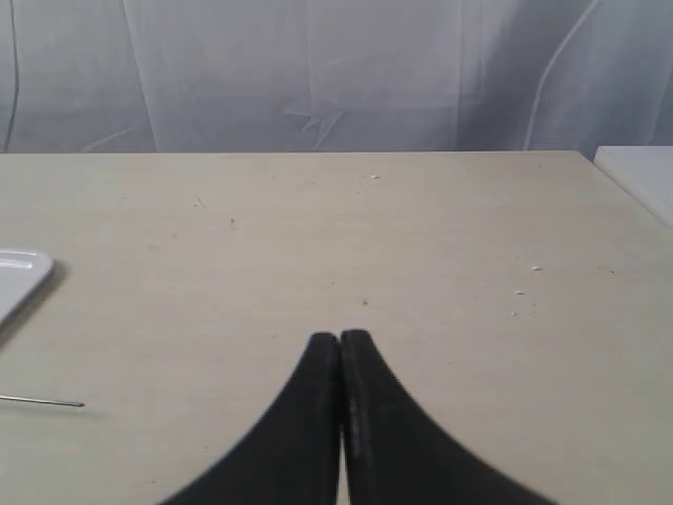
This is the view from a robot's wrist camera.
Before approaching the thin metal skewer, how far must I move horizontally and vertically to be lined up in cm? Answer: left: 17 cm, then down: 15 cm
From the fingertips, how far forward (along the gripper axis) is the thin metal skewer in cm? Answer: 18 cm
